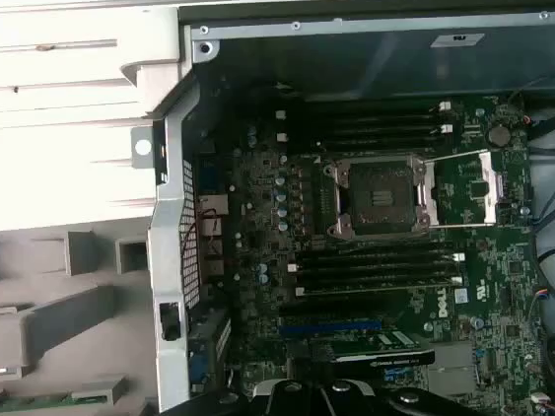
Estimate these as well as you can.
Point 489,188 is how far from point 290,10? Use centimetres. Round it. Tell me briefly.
Going straight from point 290,10 to point 489,188 covers 21 cm.
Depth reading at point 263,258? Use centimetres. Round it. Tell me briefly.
From the viewpoint of this photo, point 263,258 is 35 cm away.
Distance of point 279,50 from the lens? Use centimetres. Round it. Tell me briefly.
Point 279,50 has a depth from the camera of 24 cm.
